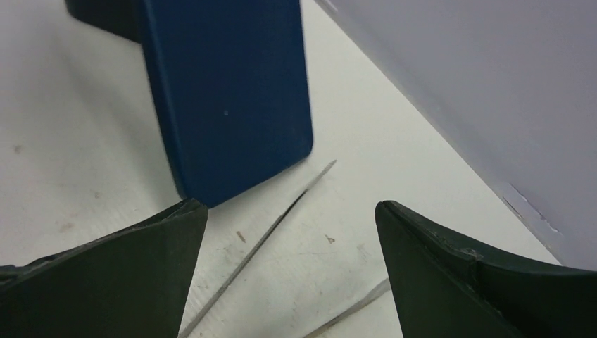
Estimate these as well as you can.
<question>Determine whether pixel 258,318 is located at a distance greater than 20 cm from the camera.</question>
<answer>Yes</answer>
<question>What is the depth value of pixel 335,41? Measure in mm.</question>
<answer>489 mm</answer>
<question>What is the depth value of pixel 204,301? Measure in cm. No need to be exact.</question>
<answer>24 cm</answer>
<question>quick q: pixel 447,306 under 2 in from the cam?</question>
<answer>No</answer>
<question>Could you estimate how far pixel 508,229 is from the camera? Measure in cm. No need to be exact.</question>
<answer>43 cm</answer>
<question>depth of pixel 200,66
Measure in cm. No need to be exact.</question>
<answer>21 cm</answer>
